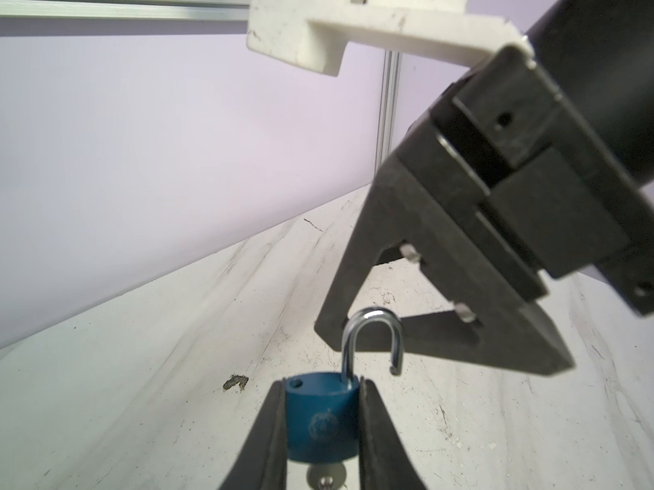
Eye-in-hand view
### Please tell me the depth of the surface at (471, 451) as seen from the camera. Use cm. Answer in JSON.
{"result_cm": 30.2}

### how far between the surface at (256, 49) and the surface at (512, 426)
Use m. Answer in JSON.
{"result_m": 0.418}

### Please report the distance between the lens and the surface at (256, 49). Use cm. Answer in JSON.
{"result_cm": 9.2}

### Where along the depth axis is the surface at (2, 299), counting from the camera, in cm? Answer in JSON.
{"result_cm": 40.4}

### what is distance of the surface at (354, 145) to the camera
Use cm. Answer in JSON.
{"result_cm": 75.5}

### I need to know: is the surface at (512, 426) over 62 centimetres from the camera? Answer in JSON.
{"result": false}

